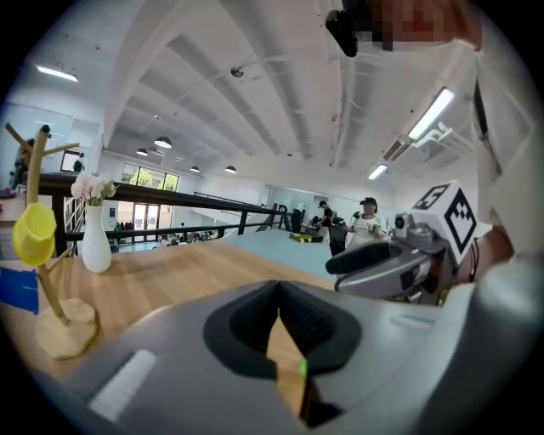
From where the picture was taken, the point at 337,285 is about 0.11 m away.
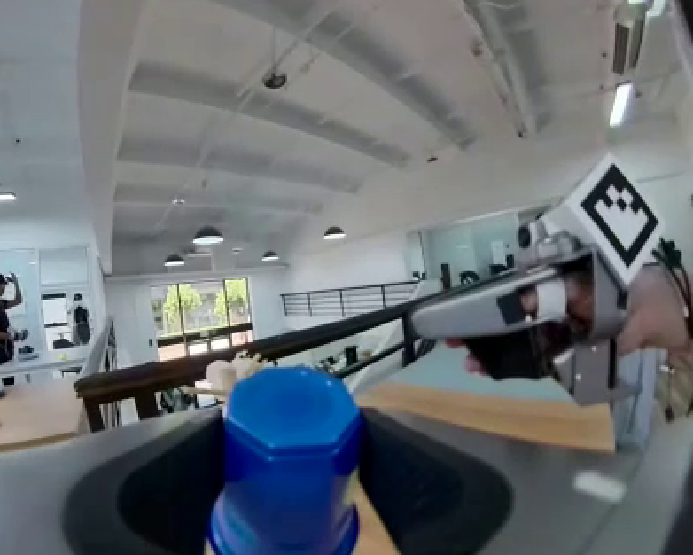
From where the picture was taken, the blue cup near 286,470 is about 0.07 m away.
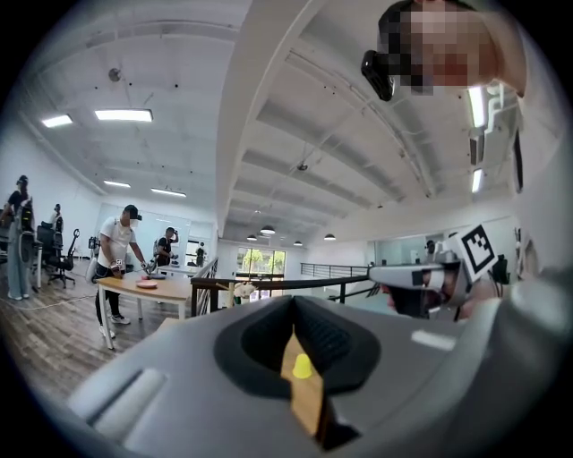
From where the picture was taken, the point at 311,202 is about 5.84 m away.
